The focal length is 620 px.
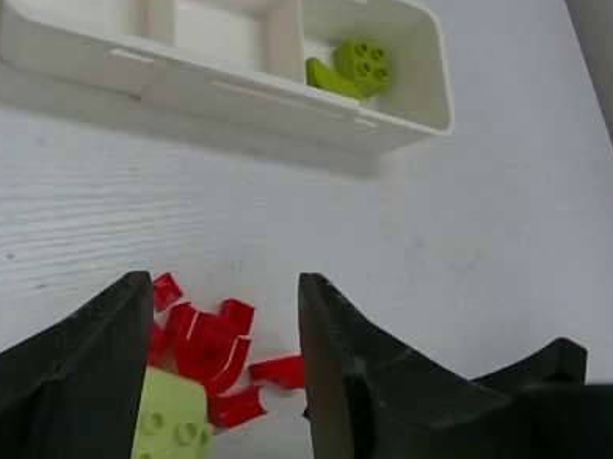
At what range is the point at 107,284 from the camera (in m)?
0.305

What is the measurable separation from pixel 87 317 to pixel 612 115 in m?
0.719

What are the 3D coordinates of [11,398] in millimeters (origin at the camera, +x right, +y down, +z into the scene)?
(-36, 21, 72)

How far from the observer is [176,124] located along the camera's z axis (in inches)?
13.87

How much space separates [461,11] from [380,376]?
0.549 m

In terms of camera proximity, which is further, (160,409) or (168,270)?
(168,270)

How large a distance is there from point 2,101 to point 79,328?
236mm

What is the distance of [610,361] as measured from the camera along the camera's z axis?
22.76 inches

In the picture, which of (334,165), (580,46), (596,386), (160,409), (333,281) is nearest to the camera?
(596,386)

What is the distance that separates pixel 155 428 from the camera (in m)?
0.244

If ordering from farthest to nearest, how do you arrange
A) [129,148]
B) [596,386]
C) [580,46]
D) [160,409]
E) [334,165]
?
[580,46], [334,165], [129,148], [160,409], [596,386]

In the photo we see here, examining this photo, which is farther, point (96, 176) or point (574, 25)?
point (574, 25)

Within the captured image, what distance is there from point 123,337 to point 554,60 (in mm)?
647

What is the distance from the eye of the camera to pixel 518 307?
1.675ft

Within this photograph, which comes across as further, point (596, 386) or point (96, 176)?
point (96, 176)

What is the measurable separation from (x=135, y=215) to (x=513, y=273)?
1.077ft

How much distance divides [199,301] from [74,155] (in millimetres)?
103

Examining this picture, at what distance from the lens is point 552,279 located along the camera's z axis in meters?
0.552

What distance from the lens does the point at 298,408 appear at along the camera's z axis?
35.7cm

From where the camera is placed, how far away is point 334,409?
0.095 m

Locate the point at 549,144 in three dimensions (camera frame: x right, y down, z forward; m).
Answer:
(0.233, -0.082, 0.608)

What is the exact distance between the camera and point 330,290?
13.1cm

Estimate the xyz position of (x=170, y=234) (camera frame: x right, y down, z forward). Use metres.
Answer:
(-0.076, 0.003, 0.333)
